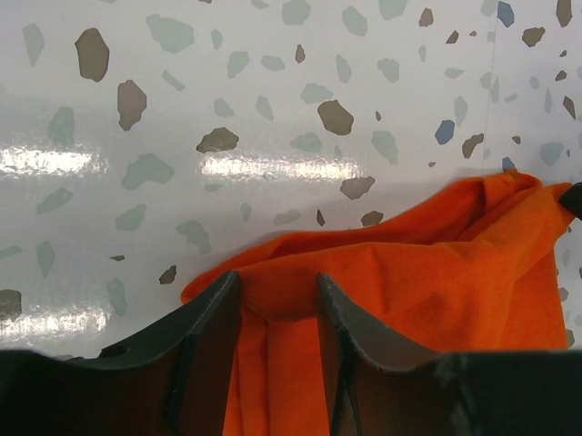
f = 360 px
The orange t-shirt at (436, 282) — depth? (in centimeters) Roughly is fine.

15 cm

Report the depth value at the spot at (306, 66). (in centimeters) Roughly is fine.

17 cm

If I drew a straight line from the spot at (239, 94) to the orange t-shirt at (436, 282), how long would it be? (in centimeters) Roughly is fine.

12 cm

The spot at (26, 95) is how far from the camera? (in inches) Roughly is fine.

5 in

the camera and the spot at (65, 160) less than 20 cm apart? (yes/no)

yes

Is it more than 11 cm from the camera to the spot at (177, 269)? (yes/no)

yes

